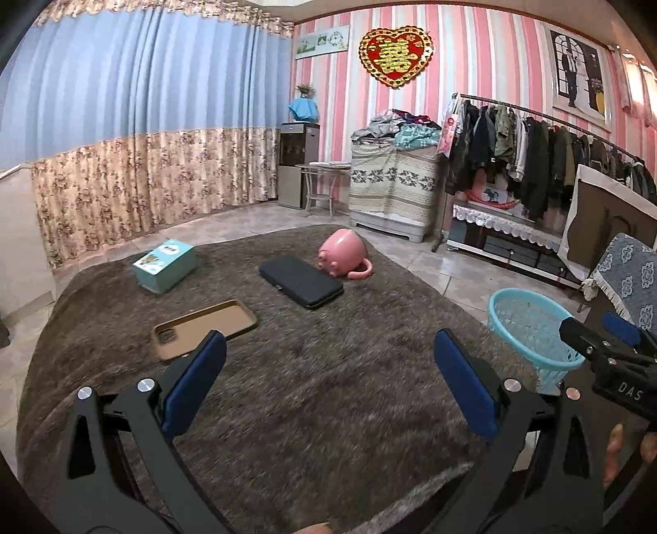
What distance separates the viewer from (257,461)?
16.2 centimetres

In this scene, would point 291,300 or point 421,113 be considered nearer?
point 291,300

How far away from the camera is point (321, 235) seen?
24.26 inches

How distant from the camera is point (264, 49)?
2.171m

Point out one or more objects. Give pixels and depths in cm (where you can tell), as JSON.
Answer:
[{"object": "black case", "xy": [302, 281], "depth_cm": 42.4}, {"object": "tan phone case", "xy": [205, 329]}, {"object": "teal box", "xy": [164, 265], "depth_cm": 37.3}]

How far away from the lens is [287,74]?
2601 millimetres

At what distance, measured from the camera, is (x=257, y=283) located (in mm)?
437

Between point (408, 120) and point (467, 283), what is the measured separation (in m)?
1.500

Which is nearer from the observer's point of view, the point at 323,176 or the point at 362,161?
the point at 362,161

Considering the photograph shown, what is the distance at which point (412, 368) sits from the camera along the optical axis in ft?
0.911

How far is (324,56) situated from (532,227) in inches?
114.65

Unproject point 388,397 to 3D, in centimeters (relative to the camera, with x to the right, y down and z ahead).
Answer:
(6.5, 14.6, 24.0)

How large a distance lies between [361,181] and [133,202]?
213.3 cm

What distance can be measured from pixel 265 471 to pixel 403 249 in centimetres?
196.1

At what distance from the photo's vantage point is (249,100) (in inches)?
92.48

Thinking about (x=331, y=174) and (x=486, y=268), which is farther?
(x=331, y=174)

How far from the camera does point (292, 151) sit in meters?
2.761

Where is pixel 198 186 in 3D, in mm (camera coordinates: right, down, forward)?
(-1348, -785, 2329)
